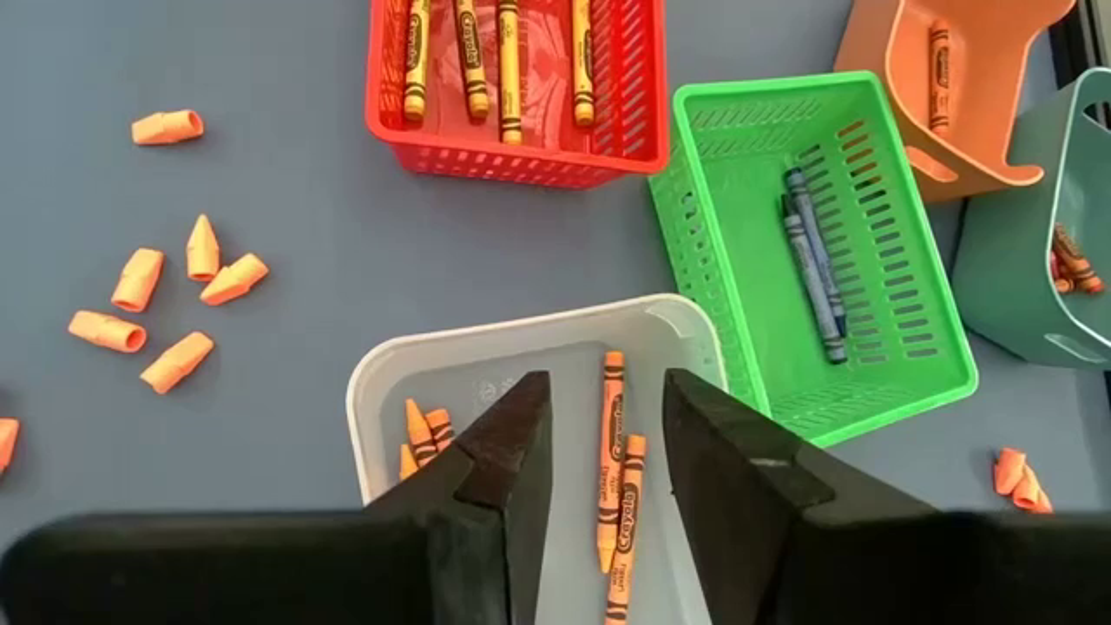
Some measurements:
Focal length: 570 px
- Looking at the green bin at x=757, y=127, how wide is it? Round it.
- 11 centimeters.
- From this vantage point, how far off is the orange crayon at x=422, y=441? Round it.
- 22 centimeters.
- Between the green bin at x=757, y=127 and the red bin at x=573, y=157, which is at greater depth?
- The green bin.
